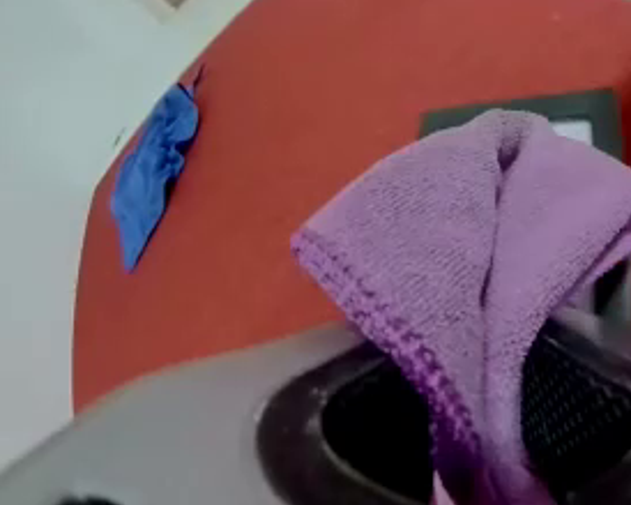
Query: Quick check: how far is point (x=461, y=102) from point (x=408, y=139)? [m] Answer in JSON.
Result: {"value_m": 0.042}
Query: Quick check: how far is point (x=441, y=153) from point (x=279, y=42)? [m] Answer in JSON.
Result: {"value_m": 0.403}
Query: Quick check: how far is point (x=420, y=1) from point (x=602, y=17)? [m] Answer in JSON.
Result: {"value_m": 0.174}
